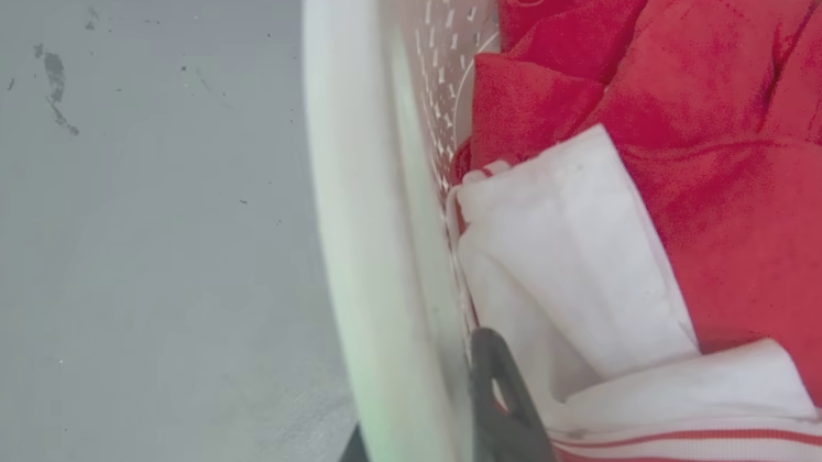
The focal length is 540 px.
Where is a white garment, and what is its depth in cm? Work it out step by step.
Pixel: (561, 259)
Edge pixels: (488, 174), (722, 460)
Apparent size = √((722 − 488)² + (460 − 174)²) = 370 px
Actual size ≈ 10.4 cm
Distance = focal length × actual size / apparent size = 540 × 10.4 / 370 = 15.2 cm
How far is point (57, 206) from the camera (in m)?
0.258
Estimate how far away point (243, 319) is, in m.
0.261
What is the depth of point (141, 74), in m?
0.250
